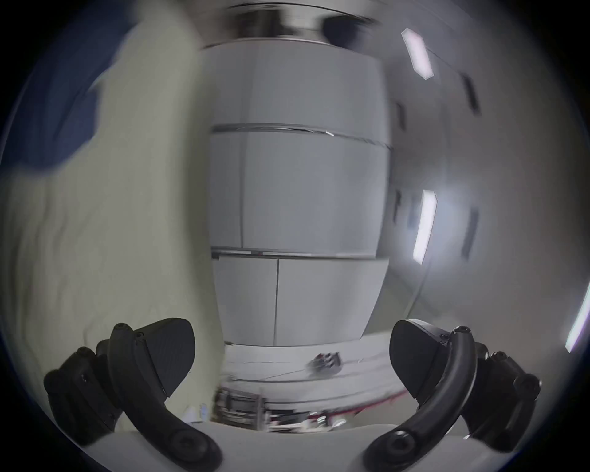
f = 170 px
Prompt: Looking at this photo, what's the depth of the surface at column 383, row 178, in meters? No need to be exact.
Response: The camera is 1.33 m from the surface at column 383, row 178.

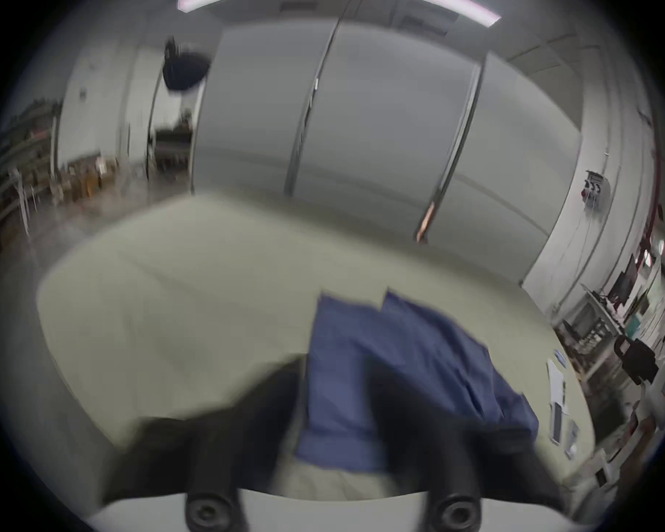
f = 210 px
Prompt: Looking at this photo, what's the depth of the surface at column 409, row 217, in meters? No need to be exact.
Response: The camera is 1.36 m from the surface at column 409, row 217.

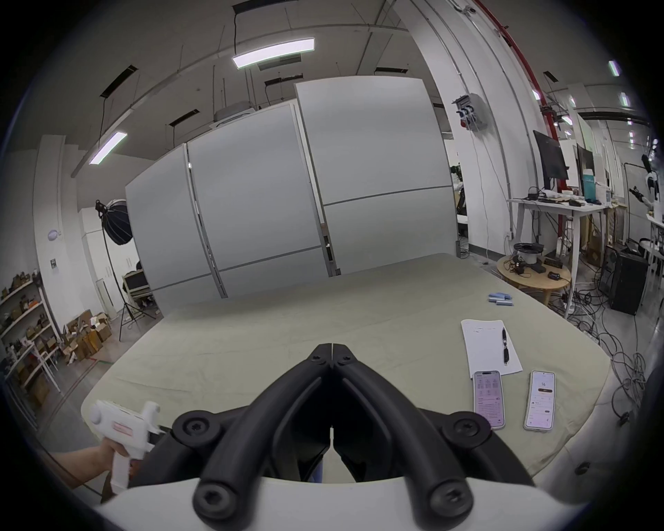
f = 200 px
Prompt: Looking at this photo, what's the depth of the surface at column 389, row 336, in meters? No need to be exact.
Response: The camera is 0.58 m from the surface at column 389, row 336.

